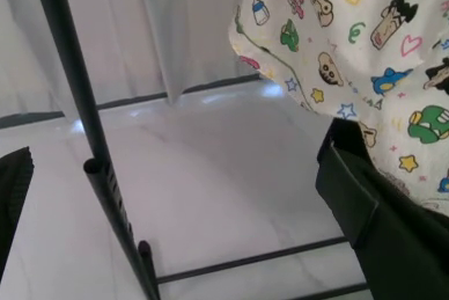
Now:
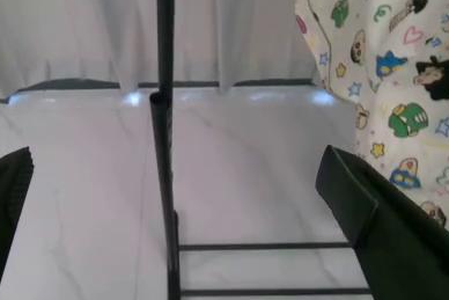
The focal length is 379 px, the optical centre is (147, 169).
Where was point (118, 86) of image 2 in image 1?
[62, 114]
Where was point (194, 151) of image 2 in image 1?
[155, 171]
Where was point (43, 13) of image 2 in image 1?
out of view
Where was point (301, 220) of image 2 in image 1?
[275, 225]
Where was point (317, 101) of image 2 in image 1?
[268, 95]
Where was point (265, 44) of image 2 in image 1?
[207, 47]
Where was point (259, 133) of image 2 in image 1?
[218, 140]
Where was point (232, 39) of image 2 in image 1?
[172, 48]
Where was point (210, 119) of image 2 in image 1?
[165, 134]
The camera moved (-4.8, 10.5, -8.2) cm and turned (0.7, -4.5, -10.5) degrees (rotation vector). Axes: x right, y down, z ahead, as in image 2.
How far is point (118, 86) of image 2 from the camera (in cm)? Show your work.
Match in image 1: (62, 114)
Lens distortion: small
Without the rotation = (62, 114) rotated by (-0.7, 4.5, 10.5) degrees = (104, 108)
Parallax in y = 108 - 86 = 22 px
Pixels from centre = 108 - 169 = -61 px
Depth = (focal length * move down - pixels from centre * move ahead) / parallax = (379 * 10.5 - (-61) * (-8.2)) / 22 = (3979.5 - 500.2) / 22 = 3479.3 / 22 = 158.2 cm
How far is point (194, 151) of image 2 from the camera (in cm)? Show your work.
Match in image 1: (155, 171)
Lens distortion: small
Without the rotation = (155, 171) rotated by (-0.7, 4.5, 10.5) degrees = (184, 180)
Parallax in y = 180 - 151 = 29 px
Pixels from centre = 180 - 169 = 11 px
Depth = (focal length * move down - pixels from centre * move ahead) / parallax = (379 * 10.5 - 11 * (-8.2)) / 29 = (3979.5 - (-90.2)) / 29 = 4069.7 / 29 = 140.3 cm
